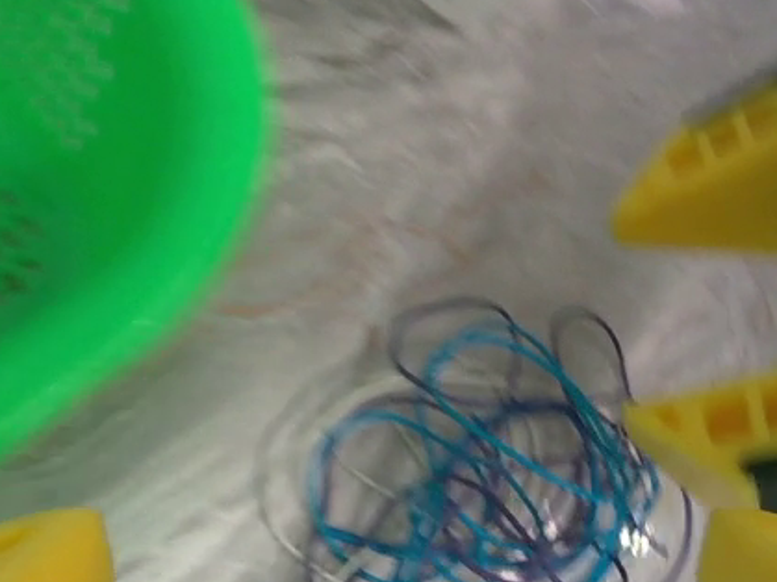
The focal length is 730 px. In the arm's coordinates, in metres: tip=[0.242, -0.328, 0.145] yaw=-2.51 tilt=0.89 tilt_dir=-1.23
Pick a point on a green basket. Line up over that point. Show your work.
Green basket: at (26, 89)
Going straight down, the gripper lands at: (254, 566)
Error right in the picture ≈ -0.077 m
Error up in the picture ≈ 0.125 m
Picture right, in the arm's axes = (cos(yaw), sin(yaw)) = (cos(-2.51), sin(-2.51)) = (-0.807, -0.590)
Picture up, in the arm's axes = (-sin(yaw), cos(yaw)) = (0.590, -0.807)
Move = error right × picture right + error up × picture up = -0.077 × (-0.807, -0.590) + 0.125 × (0.590, -0.807) = (0.136, -0.055) m
Goal = tip + move = (0.242, -0.328) + (0.136, -0.055) = (0.378, -0.383) m
Length of the move = √(0.136² + (-0.055)²) = 0.147 m
Already lined up (within 0.02 m)? 0.147 ≥ 0.02, so no
